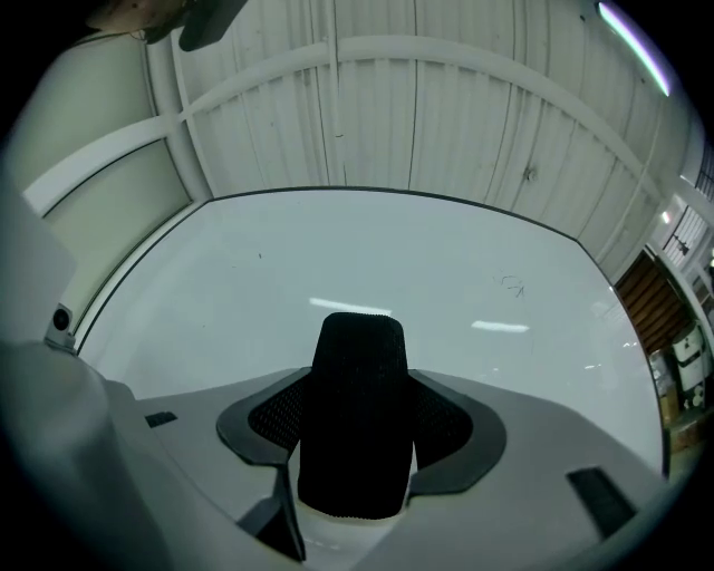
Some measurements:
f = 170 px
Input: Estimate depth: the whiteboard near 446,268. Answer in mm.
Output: 182 millimetres
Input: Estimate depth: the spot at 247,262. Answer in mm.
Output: 195 millimetres
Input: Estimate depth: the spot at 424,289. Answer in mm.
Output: 162 millimetres
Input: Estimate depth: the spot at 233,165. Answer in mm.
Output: 1189 millimetres
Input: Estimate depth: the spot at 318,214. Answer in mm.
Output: 271 millimetres
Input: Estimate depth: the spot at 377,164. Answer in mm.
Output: 1166 millimetres
